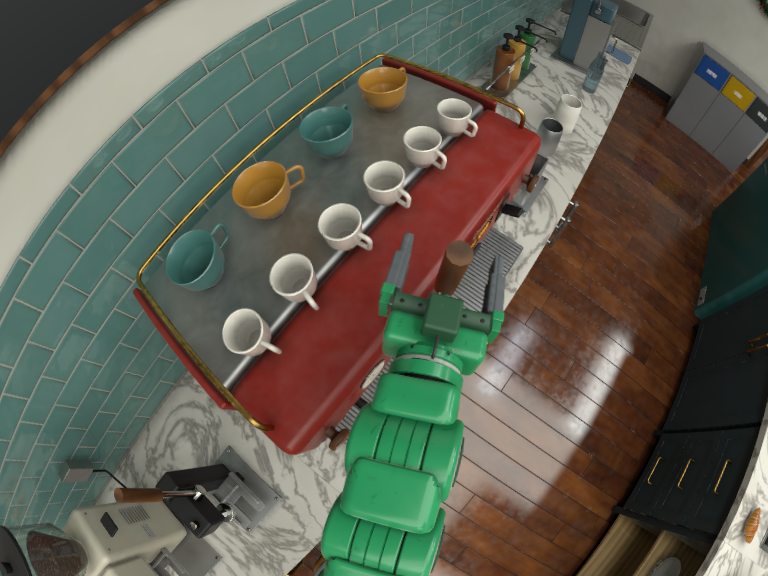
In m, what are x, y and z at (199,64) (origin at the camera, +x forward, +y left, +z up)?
(0.446, 0.316, 0.383)

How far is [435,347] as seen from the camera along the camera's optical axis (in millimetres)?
286

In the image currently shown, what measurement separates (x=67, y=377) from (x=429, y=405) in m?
0.795

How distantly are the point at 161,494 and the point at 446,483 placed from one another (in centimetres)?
55.7

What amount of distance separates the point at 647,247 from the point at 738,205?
89.4 centimetres

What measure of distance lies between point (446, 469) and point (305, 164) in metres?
0.544

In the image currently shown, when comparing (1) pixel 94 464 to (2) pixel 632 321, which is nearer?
(1) pixel 94 464

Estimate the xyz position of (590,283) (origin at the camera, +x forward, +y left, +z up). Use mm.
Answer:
(1842, -1254, 27)

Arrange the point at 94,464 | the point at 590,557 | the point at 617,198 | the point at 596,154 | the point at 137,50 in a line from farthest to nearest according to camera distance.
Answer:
the point at 596,154 > the point at 617,198 > the point at 590,557 > the point at 94,464 > the point at 137,50

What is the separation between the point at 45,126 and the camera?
0.941ft

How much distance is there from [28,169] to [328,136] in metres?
0.532

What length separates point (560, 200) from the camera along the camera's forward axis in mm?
1031

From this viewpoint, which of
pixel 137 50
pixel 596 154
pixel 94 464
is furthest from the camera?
pixel 596 154

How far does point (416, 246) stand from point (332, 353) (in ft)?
0.652

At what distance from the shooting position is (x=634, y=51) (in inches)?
55.99

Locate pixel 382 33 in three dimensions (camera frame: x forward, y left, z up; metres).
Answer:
(0.739, 0.004, 0.670)

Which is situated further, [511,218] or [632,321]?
[632,321]

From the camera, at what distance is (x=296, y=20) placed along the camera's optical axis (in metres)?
0.532

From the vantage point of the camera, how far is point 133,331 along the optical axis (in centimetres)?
65.9

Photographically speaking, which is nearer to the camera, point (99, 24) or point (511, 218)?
point (99, 24)

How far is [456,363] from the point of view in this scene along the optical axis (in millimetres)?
294

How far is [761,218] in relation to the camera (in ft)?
3.832

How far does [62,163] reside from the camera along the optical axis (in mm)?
345
